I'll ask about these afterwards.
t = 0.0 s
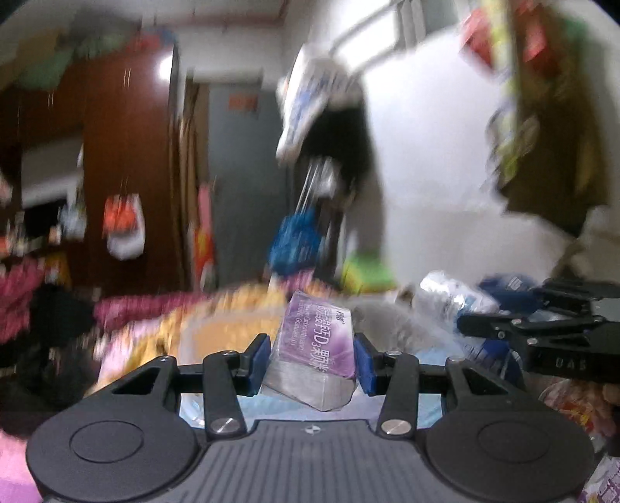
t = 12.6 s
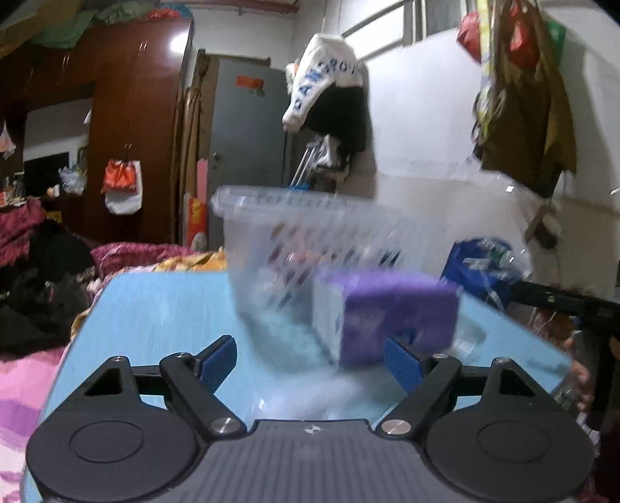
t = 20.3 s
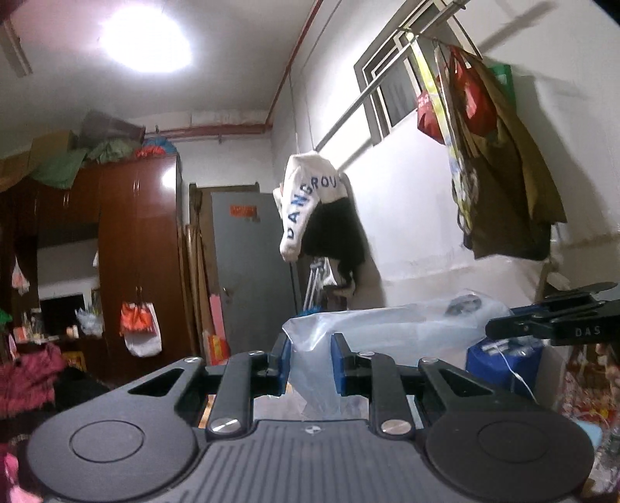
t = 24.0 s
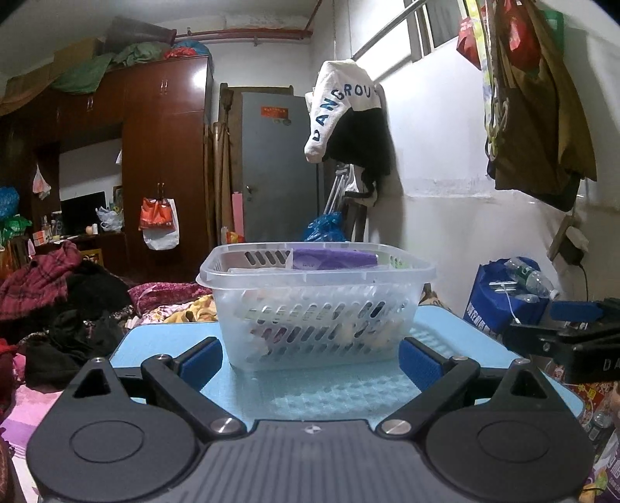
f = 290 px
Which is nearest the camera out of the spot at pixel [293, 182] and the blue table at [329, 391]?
blue table at [329, 391]
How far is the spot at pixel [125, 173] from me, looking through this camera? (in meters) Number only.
1.99
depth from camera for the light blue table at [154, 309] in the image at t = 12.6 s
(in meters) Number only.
0.29
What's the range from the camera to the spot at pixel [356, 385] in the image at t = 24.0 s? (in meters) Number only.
0.31
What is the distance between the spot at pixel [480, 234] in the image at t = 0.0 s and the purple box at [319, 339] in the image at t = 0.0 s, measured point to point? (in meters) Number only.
0.85
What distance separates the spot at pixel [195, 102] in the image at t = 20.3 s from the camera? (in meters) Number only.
2.58
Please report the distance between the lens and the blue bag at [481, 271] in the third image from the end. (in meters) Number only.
0.72
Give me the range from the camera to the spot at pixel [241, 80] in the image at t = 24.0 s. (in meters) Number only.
2.44
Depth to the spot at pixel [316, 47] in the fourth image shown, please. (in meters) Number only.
2.24
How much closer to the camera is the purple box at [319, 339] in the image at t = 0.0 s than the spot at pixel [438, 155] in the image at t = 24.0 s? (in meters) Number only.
0.88
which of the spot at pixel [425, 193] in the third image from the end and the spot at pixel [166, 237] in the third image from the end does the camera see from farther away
spot at pixel [166, 237] in the third image from the end
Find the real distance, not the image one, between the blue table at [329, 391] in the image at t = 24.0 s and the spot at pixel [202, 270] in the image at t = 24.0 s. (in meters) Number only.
0.19
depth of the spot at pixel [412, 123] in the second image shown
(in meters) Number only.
1.07
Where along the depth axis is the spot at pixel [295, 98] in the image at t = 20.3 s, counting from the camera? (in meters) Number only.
2.25
